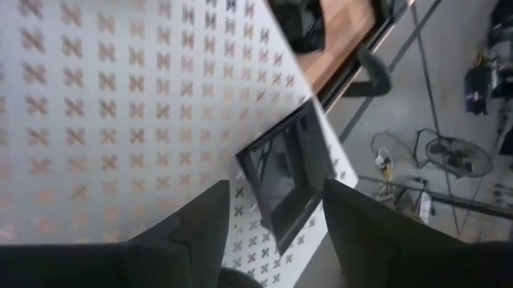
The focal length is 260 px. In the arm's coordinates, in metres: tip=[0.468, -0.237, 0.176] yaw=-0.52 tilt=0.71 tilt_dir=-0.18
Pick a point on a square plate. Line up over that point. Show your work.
Square plate: pixel (280, 173)
Where the gripper would land: (238, 176)
Gap right in the image ≈ 0.021 m
Gap up in the image ≈ 0.000 m
Image right, in the arm's axes = (cos(yaw), sin(yaw)) = (cos(-0.52), sin(-0.52)) = (0.868, -0.497)
Image up, in the arm's axes = (-sin(yaw), cos(yaw)) = (0.497, 0.868)
Move = gap right × image right + gap up × image up = 0.021 × (0.868, -0.497) + 0.000 × (0.497, 0.868) = (0.018, -0.010) m
New position = tip + move = (0.468, -0.237) + (0.018, -0.010) = (0.486, -0.247) m
Distance to move = √(0.018² + (-0.010)²) = 0.021 m
Lined up before the move (within 0.02 m)? 0.021 ≥ 0.02, so no
